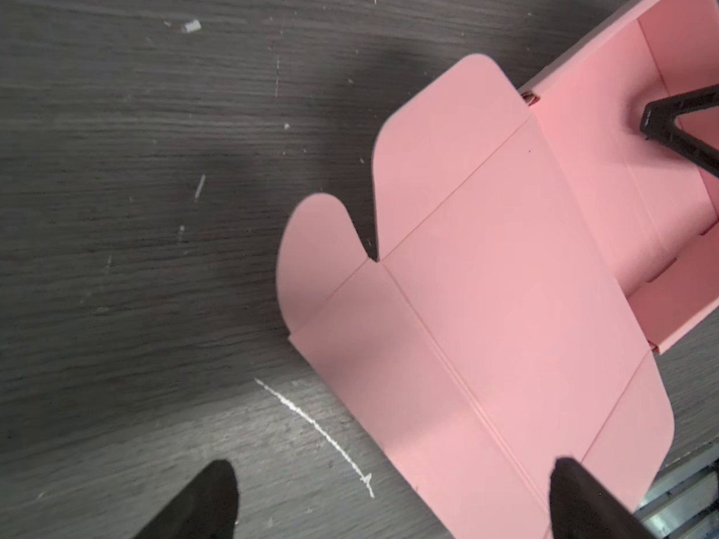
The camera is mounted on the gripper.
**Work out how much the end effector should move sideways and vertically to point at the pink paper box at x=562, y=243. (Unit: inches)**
right: 3.0 inches, then up: 0.8 inches

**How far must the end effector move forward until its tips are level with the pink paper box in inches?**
3.6 inches

